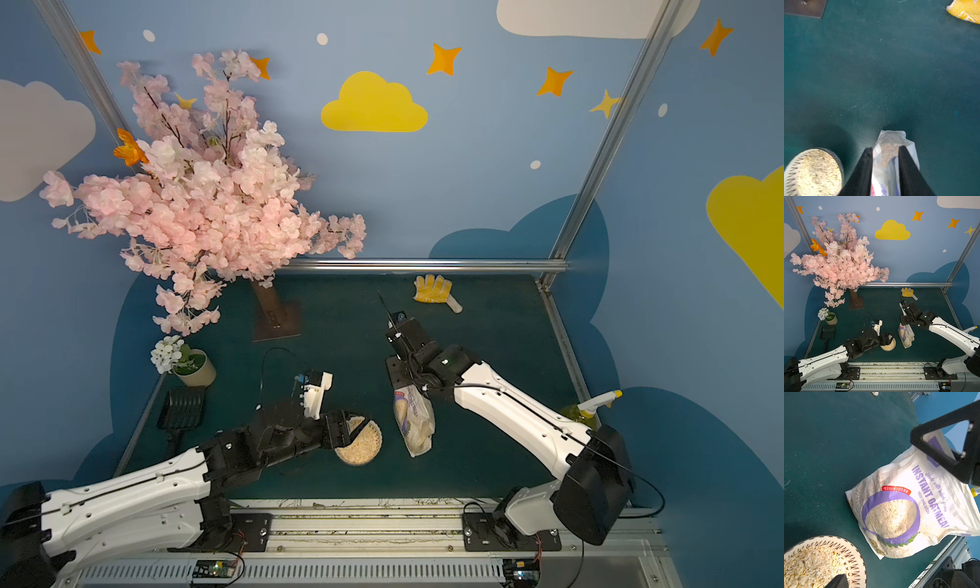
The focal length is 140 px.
you're the gripper. is the cream lattice-sided bowl at [854, 555] less than 300 millimetres from your fingertips?
yes
